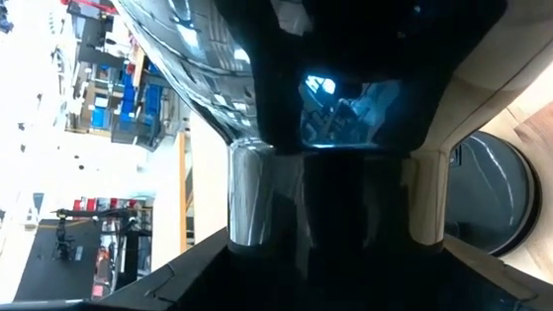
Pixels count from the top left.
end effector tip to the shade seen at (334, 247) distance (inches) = 1.5
